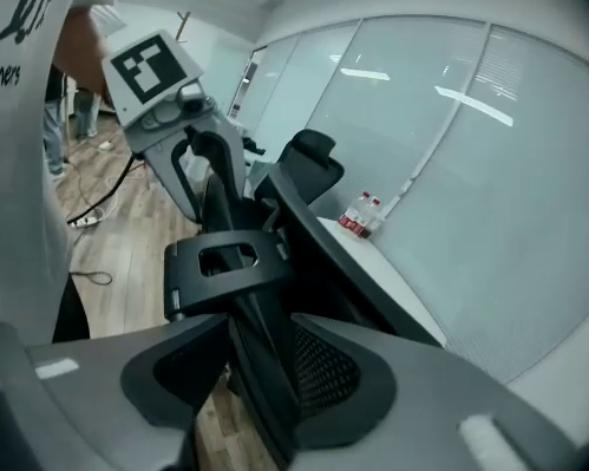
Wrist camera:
Operator: I wonder if the surface at (354, 228) is further away from the camera than the surface at (381, 169).
(1) No
(2) Yes
Robot: (1)
Operator: Which one is deeper in the image, the surface at (239, 83) or the surface at (427, 247)?
(1) the surface at (427, 247)
(2) the surface at (239, 83)
Robot: (2)
Operator: how far away is the surface at (299, 180) from the camera in this shot
(1) 111.0 cm
(2) 40.7 cm
(3) 67.2 cm
Robot: (1)
Operator: Check which of the surface at (383, 261) and the surface at (316, 203) is farther from the camera.
(1) the surface at (383, 261)
(2) the surface at (316, 203)
Robot: (2)
